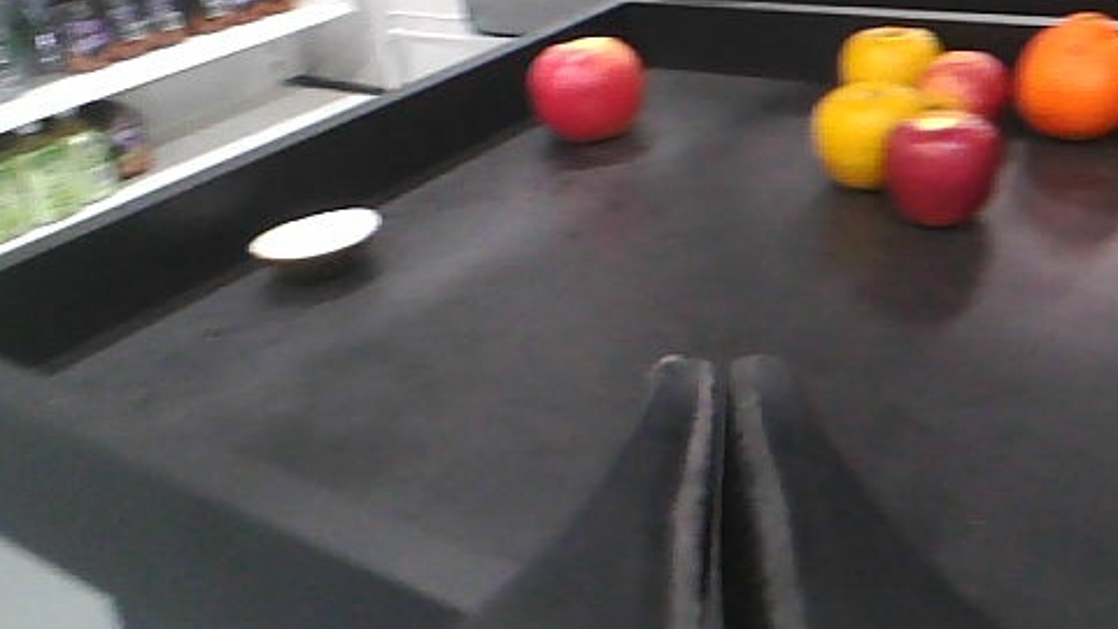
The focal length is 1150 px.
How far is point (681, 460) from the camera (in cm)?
9.3
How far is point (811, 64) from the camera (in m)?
1.093
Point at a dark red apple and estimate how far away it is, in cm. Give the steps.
Pixel: (944, 157)
Opposite edges: (886, 168), (998, 168)
Size in the image = 998 − 886 = 112 px
True size ≈ 7.3 cm
Depth = focal length × true size ÷ size in the image = 1150 × 7.3 ÷ 112 = 75.0 cm
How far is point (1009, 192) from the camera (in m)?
0.825
